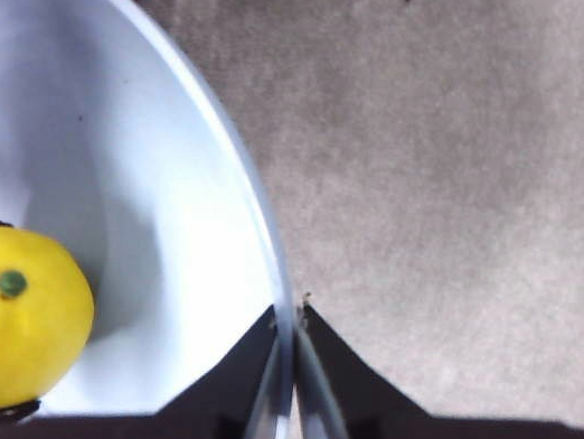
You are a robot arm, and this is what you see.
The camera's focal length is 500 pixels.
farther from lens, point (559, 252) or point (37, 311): Point (559, 252).
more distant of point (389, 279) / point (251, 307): Point (389, 279).
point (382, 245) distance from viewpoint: 241 mm.
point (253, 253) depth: 138 mm.
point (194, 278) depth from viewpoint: 156 mm.
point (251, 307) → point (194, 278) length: 24 mm.
